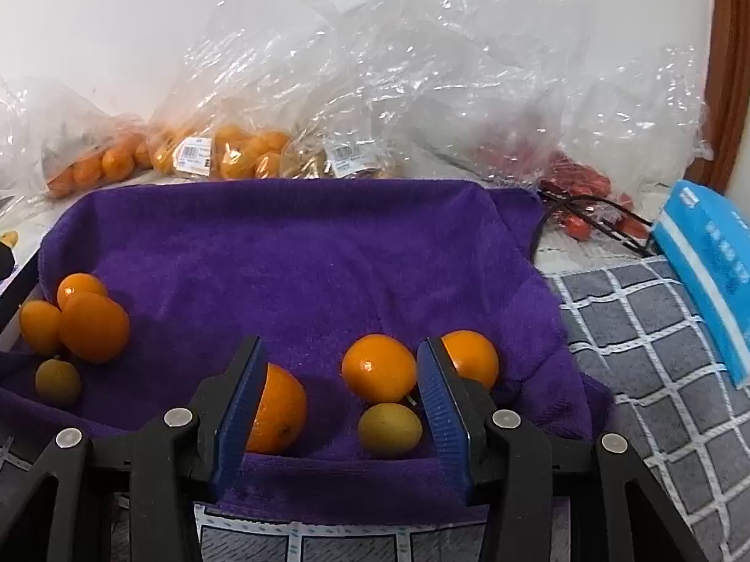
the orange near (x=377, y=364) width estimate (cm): 3.2
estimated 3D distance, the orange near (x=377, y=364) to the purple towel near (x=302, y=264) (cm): 10.8
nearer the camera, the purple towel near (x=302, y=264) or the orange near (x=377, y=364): orange
